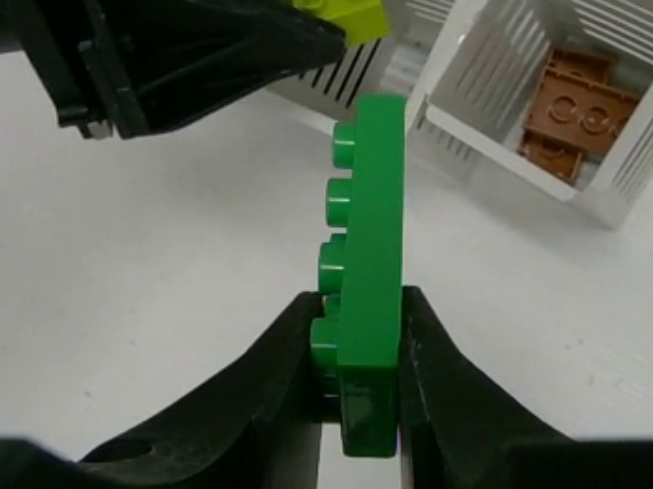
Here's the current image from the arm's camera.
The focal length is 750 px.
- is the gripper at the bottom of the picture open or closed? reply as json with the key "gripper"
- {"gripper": "closed"}
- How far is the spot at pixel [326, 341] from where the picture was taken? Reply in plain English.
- I'd estimate 11.7 centimetres.
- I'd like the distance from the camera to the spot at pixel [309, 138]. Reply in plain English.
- Around 44.3 centimetres.
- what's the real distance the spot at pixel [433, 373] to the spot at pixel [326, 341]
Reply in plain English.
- Around 2.3 centimetres, point to point.
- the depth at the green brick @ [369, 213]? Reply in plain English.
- Roughly 13.0 centimetres.
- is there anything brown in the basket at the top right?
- yes, there are brown toy bricks in it.
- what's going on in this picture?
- a black gripper is holding a green toy brick over a white surface, with another black gripper holding a yellow-green brick and light-coloured baskets near the top.
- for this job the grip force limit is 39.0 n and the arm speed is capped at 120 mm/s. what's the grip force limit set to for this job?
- the grip force limit is 39.0 n.
